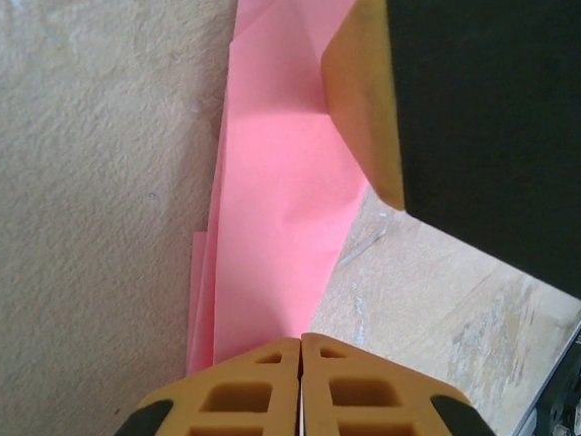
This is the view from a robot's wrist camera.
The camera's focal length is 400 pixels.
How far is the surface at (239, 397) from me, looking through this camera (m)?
It's roughly 0.074 m from the lens.
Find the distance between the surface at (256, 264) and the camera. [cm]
Estimated at 8.9 cm.
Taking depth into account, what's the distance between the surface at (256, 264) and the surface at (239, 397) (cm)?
That's roughly 2.8 cm.
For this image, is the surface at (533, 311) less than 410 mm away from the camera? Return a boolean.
True
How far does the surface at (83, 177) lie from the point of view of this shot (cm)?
7.2 cm or so.
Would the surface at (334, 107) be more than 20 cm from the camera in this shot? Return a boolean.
False
